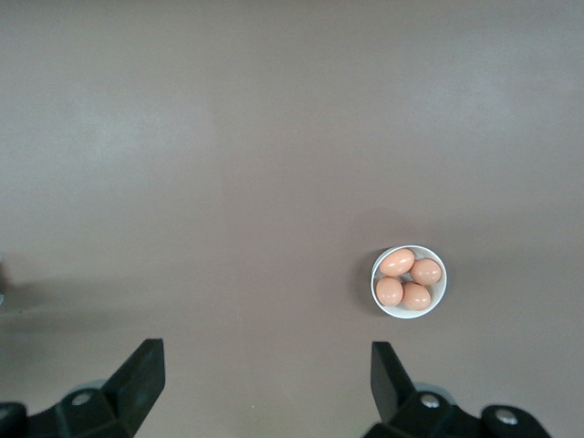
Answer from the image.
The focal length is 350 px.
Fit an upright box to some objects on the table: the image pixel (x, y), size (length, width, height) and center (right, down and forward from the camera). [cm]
white bowl: [437, 290]; [11.5, 10.9, 4.2]; [18.6, 10.0, 56.6] cm

